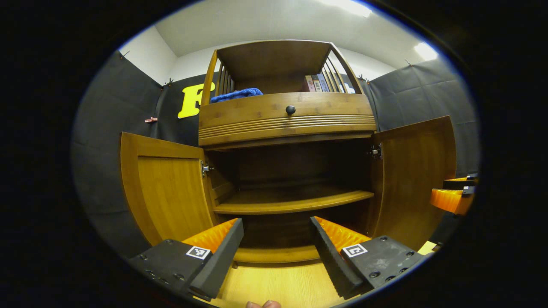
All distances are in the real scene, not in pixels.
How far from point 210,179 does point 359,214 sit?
1.912 feet

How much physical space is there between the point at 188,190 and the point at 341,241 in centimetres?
31.8

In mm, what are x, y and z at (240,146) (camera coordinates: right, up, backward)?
(-92, 30, -376)

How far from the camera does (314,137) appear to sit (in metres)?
0.361

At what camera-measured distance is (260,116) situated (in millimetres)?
360

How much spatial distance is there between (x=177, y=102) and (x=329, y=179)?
3.918 feet

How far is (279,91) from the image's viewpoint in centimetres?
75.4

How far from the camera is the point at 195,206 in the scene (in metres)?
0.283

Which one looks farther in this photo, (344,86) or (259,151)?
(259,151)

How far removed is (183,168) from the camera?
0.861 ft

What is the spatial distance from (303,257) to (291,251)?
6.8cm

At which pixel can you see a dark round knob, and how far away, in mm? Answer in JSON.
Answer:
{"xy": [290, 110], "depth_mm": 341}

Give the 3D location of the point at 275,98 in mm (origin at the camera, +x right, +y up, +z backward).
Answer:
(7, 189, -362)

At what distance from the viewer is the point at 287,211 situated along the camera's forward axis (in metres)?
0.360

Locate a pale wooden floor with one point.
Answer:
[278, 286]

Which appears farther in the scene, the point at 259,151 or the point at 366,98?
the point at 259,151

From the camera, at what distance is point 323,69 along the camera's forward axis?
62.3 cm

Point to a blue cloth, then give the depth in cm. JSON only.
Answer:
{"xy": [235, 94], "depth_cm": 41.3}

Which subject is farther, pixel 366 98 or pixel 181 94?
pixel 181 94

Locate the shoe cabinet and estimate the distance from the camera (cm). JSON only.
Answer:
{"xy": [287, 171], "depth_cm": 72.5}

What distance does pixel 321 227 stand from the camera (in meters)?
0.112
